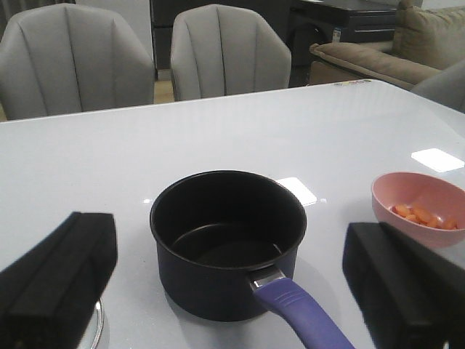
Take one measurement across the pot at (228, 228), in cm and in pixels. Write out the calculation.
Actual span: about 14.1 cm
Edges: (171, 297), (297, 252)
Apparent span = sqrt((297 - 171)^2 + (297 - 252)^2) = 134 px
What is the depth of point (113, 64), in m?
1.157
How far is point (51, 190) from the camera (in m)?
0.545
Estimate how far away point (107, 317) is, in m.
0.367
